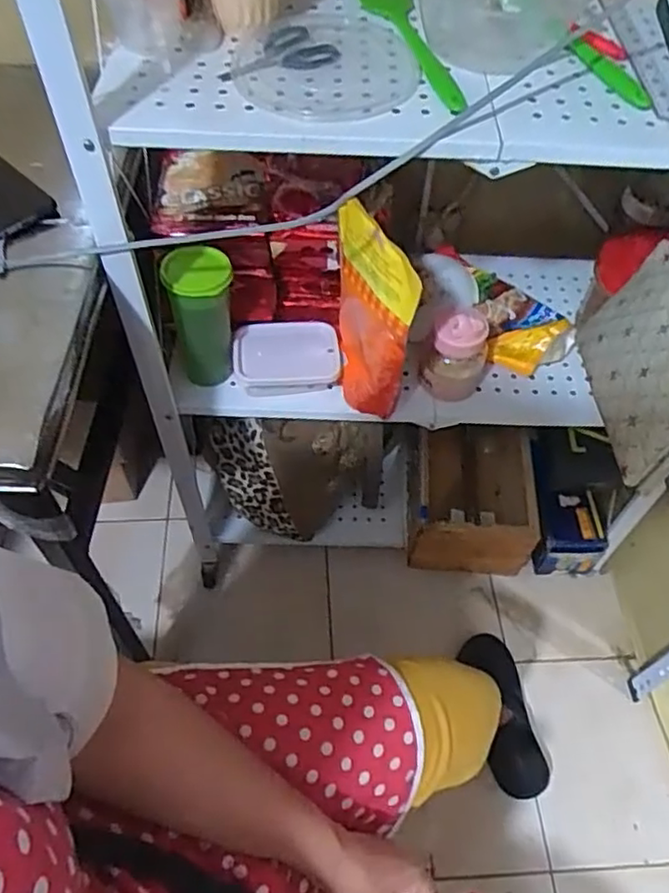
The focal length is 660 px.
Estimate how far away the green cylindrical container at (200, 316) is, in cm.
79.5
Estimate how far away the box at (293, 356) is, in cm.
84.0
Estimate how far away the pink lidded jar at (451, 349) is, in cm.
81.7
